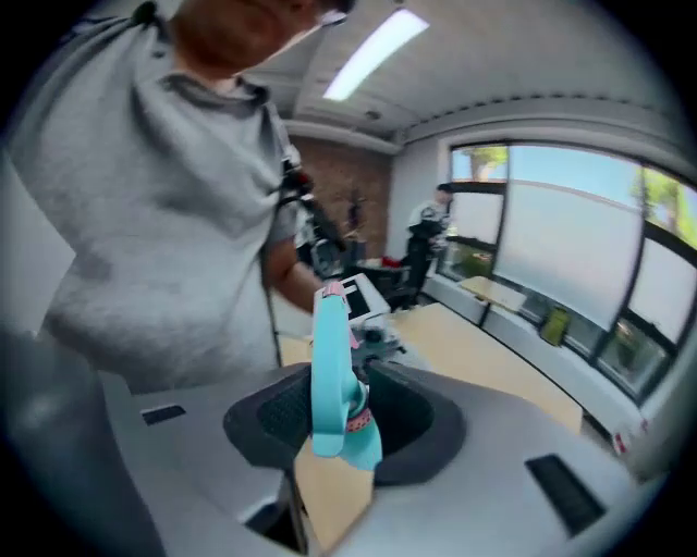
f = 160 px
Quick one: pixel 429,299 nearer the lens than pixel 469,246? (Y/N)
N
What's the distance from my viewpoint to pixel 459,178 (cm)?
approx. 210cm
I'd like the distance from the camera to pixel 381,160. Report lengths in cm.
approx. 282cm
I'd like the distance from the camera to pixel 476,232. Report lengths in cm.
approx. 205cm
What is the depth value of pixel 431,309 (cm)?
approx. 94cm
distance from camera to pixel 392,166 (cm)?
approx. 296cm
